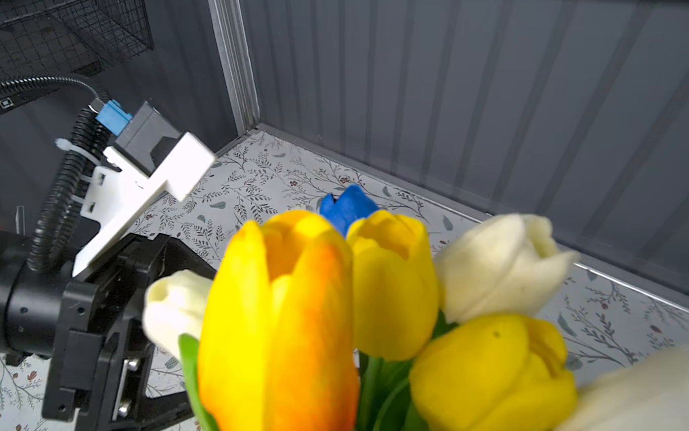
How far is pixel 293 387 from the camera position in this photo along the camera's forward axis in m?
0.059

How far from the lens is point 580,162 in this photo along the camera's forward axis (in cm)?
46.3

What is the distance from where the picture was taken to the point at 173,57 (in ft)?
1.967

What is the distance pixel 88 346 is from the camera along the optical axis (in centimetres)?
12.6

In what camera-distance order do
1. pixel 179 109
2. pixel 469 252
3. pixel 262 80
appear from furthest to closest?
pixel 262 80
pixel 179 109
pixel 469 252

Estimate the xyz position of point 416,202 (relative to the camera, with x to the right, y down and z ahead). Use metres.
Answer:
(0.106, -0.020, 0.581)

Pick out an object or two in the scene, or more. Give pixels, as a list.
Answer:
- orange-tinged tulip [277,339]

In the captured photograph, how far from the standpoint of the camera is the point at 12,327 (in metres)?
0.134

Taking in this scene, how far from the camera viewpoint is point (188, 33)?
0.610 metres

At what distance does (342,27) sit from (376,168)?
231mm

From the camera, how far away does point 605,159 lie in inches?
17.62

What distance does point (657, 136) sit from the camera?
411 mm

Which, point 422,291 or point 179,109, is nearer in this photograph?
point 422,291

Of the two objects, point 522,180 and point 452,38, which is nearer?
point 452,38

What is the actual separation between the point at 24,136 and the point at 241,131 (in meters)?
0.429

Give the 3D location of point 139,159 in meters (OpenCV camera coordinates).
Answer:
(-0.105, -0.027, 0.157)

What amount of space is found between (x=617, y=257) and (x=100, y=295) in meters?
0.570

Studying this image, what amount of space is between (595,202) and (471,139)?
15.5 cm
